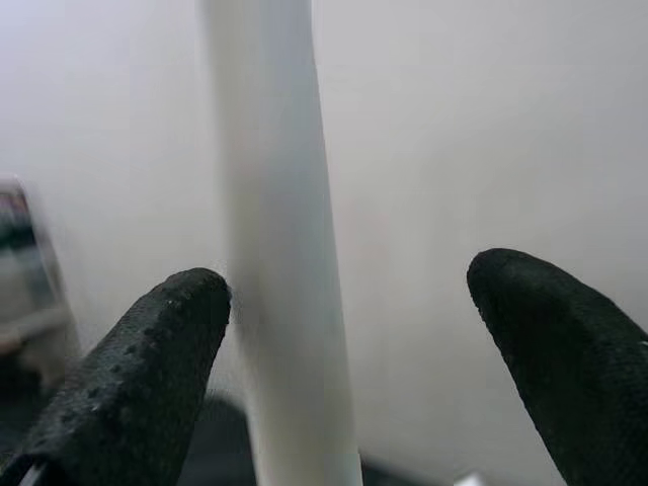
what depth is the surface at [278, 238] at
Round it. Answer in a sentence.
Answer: The camera sees the surface at [278, 238] at a depth of 4 inches.
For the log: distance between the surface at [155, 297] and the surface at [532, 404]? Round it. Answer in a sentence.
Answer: The distance from the surface at [155, 297] to the surface at [532, 404] is 3 inches.
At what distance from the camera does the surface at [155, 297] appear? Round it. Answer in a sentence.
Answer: The camera is separated from the surface at [155, 297] by 3 inches.
